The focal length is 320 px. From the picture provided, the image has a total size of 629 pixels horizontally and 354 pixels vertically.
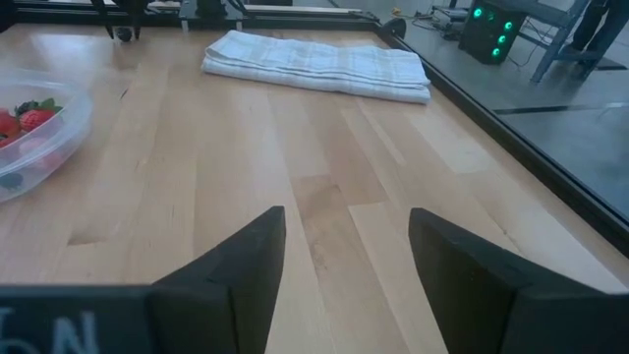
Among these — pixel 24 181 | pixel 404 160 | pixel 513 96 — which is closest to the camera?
pixel 24 181

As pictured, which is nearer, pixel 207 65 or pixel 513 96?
pixel 207 65

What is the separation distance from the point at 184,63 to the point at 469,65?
3.117 metres

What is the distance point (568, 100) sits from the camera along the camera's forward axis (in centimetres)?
260.3

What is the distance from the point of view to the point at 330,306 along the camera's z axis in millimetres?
229

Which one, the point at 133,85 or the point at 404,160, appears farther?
the point at 133,85

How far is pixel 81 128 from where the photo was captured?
30.6 centimetres

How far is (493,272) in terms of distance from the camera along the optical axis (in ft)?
0.205

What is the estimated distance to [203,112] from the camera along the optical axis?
16.02 inches

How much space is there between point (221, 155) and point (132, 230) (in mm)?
118

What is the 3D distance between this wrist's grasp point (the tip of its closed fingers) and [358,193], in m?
0.214

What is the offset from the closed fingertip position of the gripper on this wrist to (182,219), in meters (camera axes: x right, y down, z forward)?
(-0.123, 0.020, 0.165)

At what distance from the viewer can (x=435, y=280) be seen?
8.6 cm

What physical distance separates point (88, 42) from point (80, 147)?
318mm

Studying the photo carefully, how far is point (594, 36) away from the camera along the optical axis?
2952mm

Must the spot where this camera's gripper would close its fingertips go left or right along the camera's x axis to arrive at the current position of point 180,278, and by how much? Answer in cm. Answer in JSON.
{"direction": "left", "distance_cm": 3.6}

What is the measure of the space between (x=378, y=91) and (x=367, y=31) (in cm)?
32.5

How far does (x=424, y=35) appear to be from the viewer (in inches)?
138.92

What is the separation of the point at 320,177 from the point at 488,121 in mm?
265

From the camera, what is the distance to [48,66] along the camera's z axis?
0.462m

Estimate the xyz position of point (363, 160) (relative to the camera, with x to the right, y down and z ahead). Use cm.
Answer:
(5.8, -1.6, 36.2)

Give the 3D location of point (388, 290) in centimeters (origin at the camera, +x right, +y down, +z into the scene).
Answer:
(5.8, 8.8, 24.2)

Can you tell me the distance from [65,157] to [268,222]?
0.298 meters

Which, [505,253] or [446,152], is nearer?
[505,253]

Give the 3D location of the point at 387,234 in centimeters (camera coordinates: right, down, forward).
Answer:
(6.7, 5.3, 28.4)

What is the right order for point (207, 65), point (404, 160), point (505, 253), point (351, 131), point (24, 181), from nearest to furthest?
point (505, 253)
point (24, 181)
point (404, 160)
point (351, 131)
point (207, 65)

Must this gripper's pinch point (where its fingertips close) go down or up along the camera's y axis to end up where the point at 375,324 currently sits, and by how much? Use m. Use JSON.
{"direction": "down", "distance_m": 0.086}
